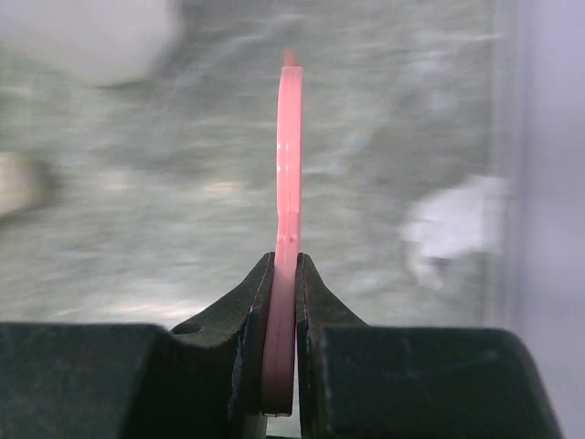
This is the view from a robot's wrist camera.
[INFO] depth of the surface at (83,231): 44.4 centimetres.
[INFO] distance camera to the surface at (557,166): 36.0 centimetres.
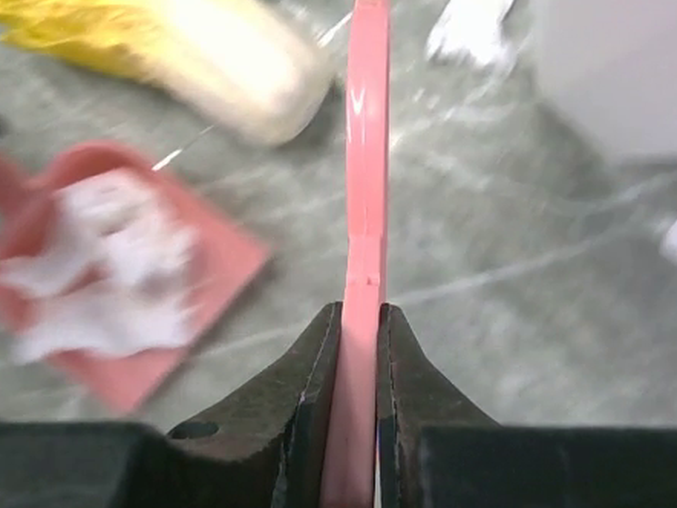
[INFO] depth of the surface at (376,277): 14.1 centimetres.
[INFO] distance camera to the surface at (288,124): 35.0 centimetres.
